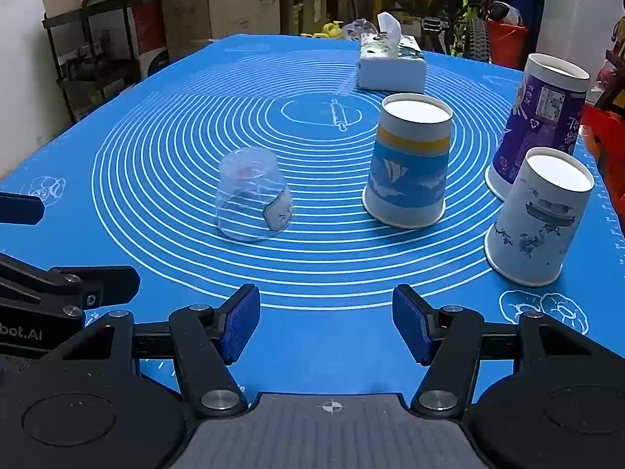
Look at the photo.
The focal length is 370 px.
How much is the width of the blue sailboat cup at (x=408, y=162)? A rough figure will do. Something like 6 cm.
I'm trying to figure out if the white-blue cup at (x=536, y=216) or the purple cup at (x=541, y=117) is closer to the camera. Which? That would be the white-blue cup.
Depth estimate for the blue sailboat cup at (x=408, y=162), please. A rough figure will do. 25 cm from the camera.
Estimate the physical length of the blue sailboat cup at (x=408, y=162) from the picture. A rough figure will do. 10 cm.
Estimate the real-world distance between the purple cup at (x=541, y=117) and the blue sailboat cup at (x=408, y=162). A rough figure will do. ~12 cm
